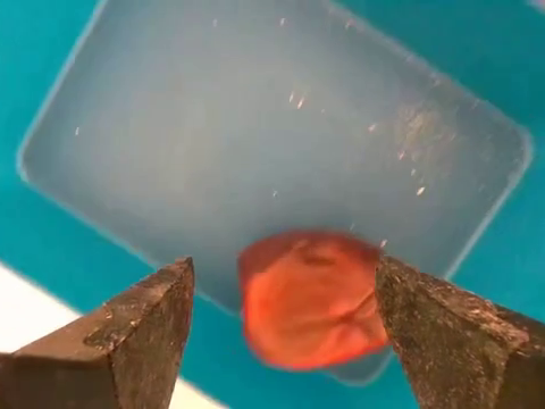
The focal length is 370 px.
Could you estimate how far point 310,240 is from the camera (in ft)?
0.504

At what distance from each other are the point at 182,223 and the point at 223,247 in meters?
0.025

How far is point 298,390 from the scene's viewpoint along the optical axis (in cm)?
18.2

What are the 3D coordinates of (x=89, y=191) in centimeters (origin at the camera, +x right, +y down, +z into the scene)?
(-10.0, -0.7, 19.6)

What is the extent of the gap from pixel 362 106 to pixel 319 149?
3.1cm

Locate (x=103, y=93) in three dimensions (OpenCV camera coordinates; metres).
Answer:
(-0.090, -0.059, 0.192)

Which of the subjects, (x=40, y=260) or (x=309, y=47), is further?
(x=309, y=47)

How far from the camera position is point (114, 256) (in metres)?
0.184

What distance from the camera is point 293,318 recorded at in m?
0.144

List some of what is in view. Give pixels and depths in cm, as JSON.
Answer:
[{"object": "fruit", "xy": [308, 298], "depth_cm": 14.4}]

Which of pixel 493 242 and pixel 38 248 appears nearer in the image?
pixel 38 248

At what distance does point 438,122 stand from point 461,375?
15.0 centimetres

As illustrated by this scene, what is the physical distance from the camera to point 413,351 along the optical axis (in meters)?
0.087

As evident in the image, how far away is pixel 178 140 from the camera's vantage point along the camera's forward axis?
194 mm

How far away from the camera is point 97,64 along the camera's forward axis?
0.191 m

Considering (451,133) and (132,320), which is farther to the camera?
(451,133)

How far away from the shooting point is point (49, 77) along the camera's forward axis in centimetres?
18.4

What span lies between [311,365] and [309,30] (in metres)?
0.158
